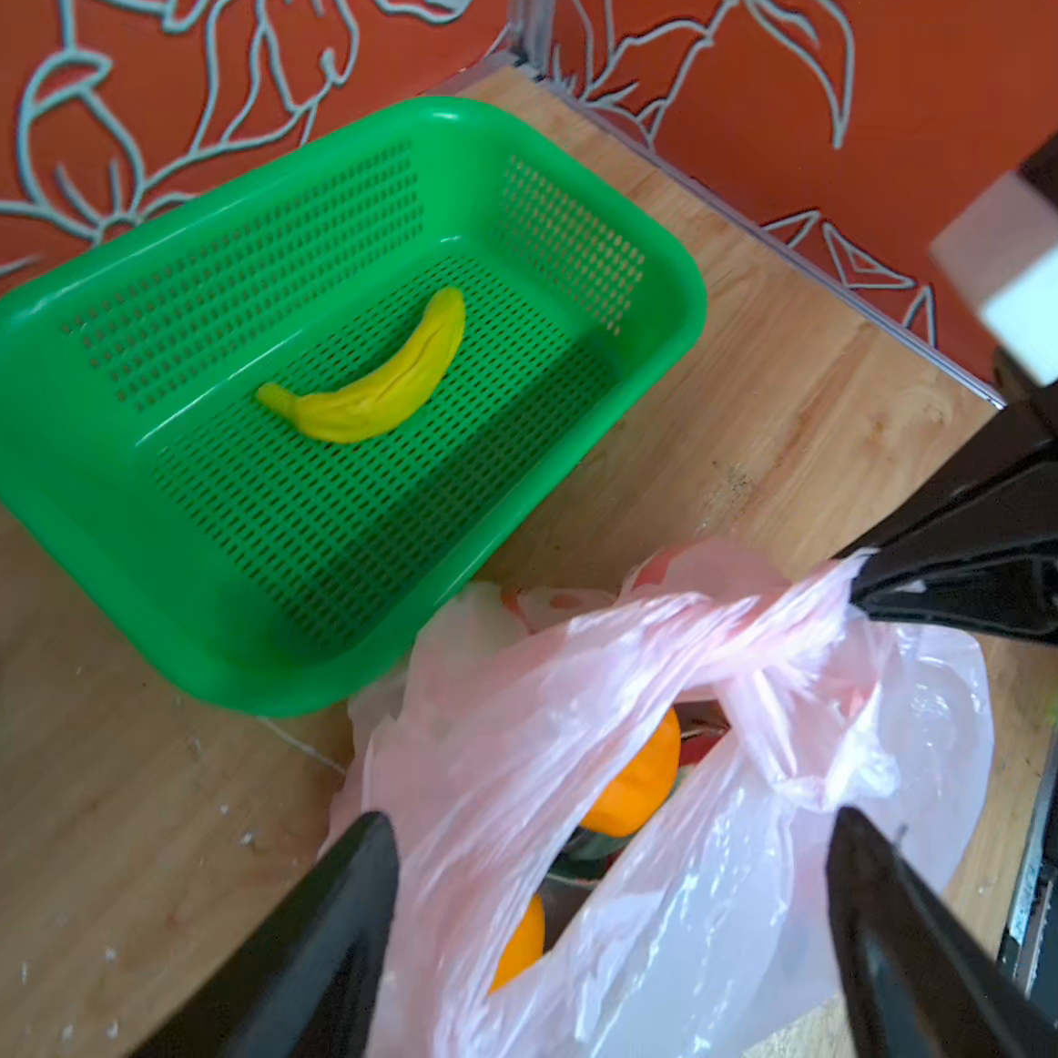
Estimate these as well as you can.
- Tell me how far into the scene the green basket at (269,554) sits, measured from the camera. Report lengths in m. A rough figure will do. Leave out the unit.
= 0.37
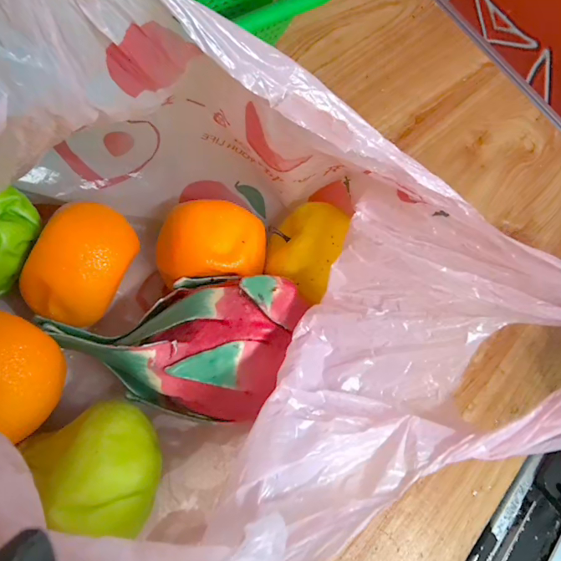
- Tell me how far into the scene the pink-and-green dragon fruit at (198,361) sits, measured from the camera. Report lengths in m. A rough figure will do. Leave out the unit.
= 0.32
